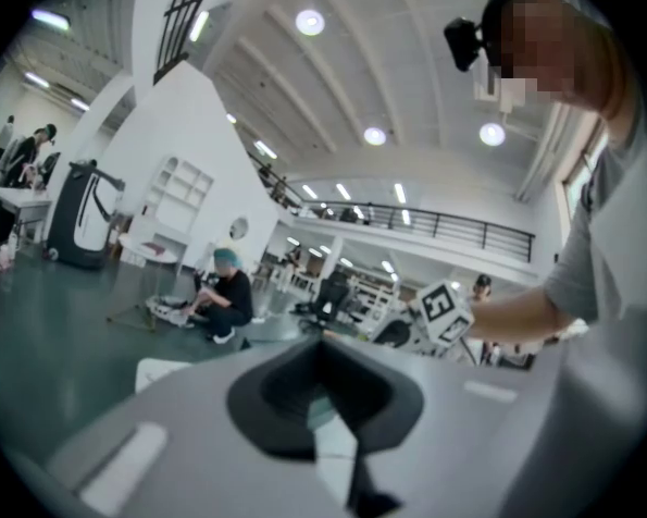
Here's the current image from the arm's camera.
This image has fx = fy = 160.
Measured from the camera, the farther of the surface at (x=190, y=155) and the surface at (x=330, y=148) is the surface at (x=330, y=148).
The surface at (x=437, y=156) sits 4.07 m from the camera.
The z-distance from the camera to the surface at (x=287, y=136) is 6.08 m.
The surface at (x=318, y=304) appears at a camera distance of 2.64 m.
The surface at (x=465, y=263) sits 3.03 m from the camera.
The depth of the surface at (x=289, y=222) is 6.24 m.
The distance from the surface at (x=318, y=304) to the surface at (x=330, y=148) is 6.41 m.
